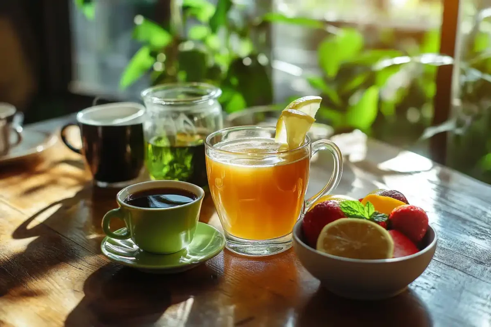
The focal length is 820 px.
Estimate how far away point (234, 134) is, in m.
0.836
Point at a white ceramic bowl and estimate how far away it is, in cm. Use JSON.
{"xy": [363, 269], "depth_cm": 65.5}
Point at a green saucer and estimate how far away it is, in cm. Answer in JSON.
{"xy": [165, 262], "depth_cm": 73.0}
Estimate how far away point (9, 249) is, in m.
0.797
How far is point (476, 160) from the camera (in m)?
1.200
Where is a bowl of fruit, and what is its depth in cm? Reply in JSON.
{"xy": [365, 243], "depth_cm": 67.3}
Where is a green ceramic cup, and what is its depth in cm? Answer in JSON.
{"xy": [157, 219], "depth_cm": 72.5}
